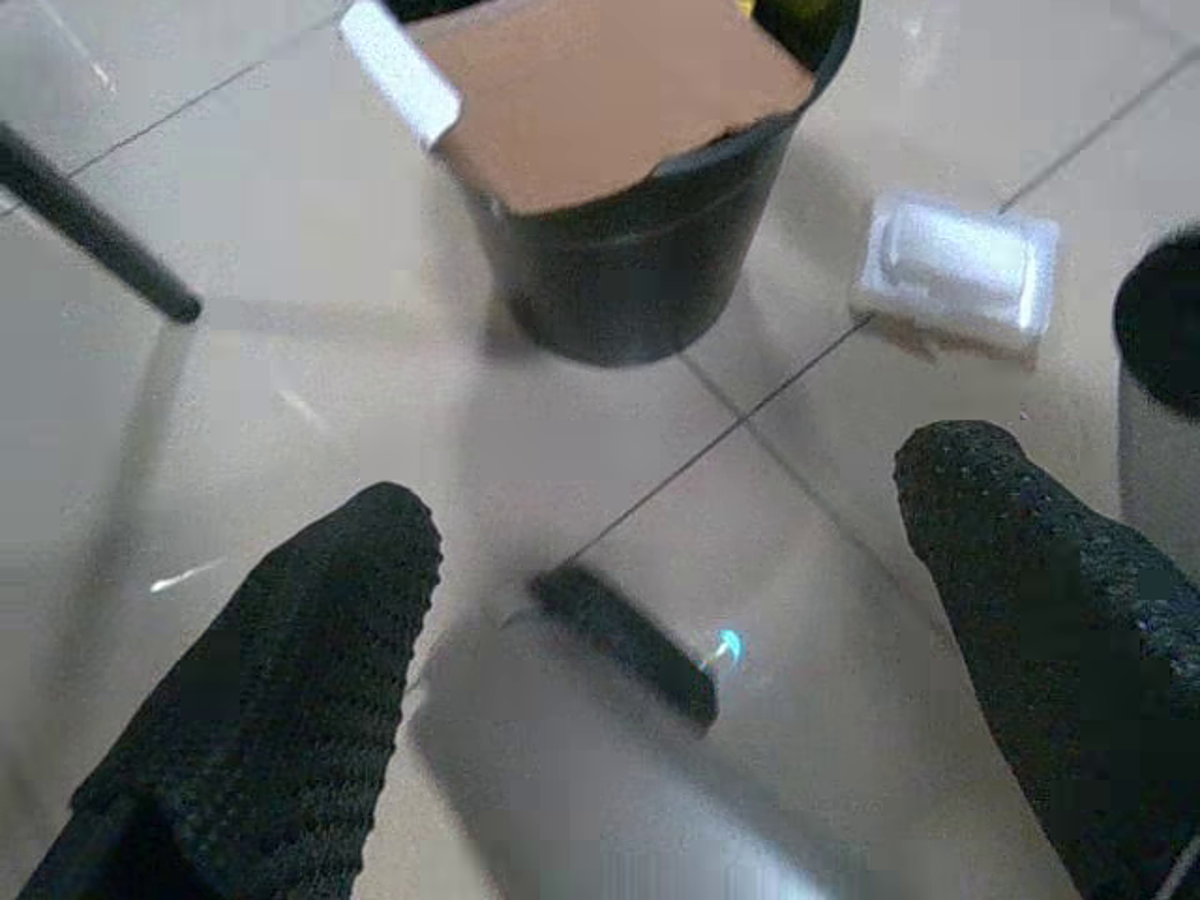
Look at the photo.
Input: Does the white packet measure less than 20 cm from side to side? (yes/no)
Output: yes
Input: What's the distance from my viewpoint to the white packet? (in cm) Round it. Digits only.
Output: 60
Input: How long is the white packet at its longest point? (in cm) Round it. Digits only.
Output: 15
